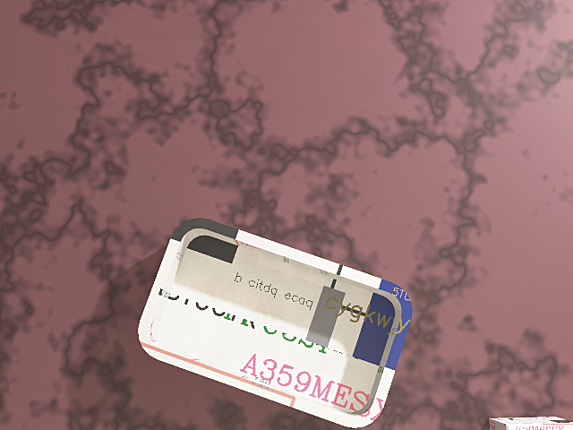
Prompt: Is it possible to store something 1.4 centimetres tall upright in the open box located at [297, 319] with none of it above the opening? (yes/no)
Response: Yes.

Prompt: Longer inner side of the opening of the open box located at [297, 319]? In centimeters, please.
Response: 11.2 centimetres.

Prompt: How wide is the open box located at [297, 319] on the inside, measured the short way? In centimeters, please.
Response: 6.1 centimetres.

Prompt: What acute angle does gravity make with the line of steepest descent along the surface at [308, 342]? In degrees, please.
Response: 90 deg.

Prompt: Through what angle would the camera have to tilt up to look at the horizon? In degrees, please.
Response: 81 deg.

